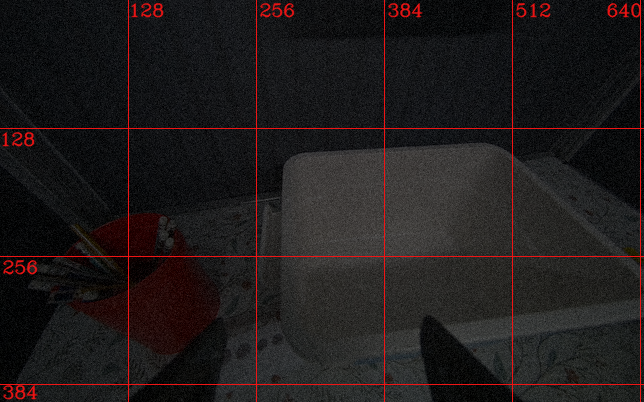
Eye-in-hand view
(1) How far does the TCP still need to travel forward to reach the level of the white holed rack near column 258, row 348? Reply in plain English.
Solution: 0.109 metres along the approach axis.
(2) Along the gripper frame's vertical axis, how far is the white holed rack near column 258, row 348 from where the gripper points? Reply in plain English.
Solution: 0.184 metres down relative to the gripper axis.
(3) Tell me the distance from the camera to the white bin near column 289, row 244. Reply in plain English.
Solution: Roughly 0.215 metres from the viewpoint.
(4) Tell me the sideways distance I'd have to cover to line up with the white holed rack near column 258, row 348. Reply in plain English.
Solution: 0.075 metres to the left to line up with the white holed rack near column 258, row 348.
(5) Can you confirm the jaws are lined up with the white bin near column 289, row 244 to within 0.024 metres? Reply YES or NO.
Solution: NO
